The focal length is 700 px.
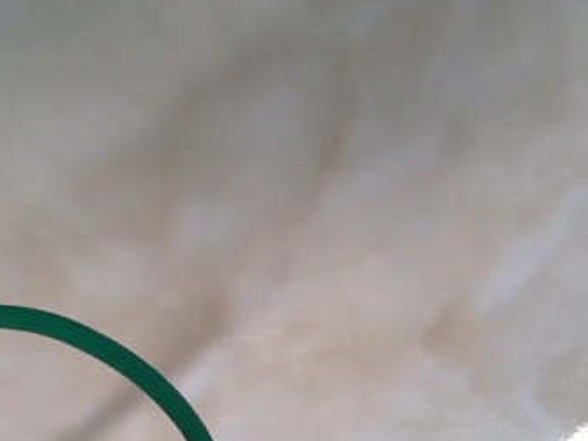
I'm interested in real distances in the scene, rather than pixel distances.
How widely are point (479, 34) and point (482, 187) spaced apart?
2.9 centimetres

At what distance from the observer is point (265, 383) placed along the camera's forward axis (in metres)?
0.150

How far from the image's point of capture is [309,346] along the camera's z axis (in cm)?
14.8

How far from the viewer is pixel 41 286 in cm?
15.1

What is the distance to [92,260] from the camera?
0.150 metres

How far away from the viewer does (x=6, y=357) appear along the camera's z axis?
6.08 inches

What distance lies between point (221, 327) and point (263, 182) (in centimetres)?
3.3

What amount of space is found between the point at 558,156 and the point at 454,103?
2.2 centimetres

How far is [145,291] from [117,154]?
30mm

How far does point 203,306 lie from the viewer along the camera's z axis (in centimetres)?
14.9

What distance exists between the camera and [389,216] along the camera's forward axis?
0.470ft

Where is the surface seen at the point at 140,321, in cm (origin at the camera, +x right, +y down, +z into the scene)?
(-3.4, 2.3, 15.1)

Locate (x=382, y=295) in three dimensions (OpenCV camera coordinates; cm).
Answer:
(1.8, 1.6, 14.6)

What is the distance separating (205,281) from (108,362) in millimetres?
29

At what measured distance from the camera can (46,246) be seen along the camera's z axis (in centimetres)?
15.0

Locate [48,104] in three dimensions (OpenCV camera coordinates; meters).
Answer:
(-0.052, -0.025, 0.146)

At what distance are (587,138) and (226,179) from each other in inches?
2.75

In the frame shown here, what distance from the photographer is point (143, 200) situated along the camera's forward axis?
0.147 meters
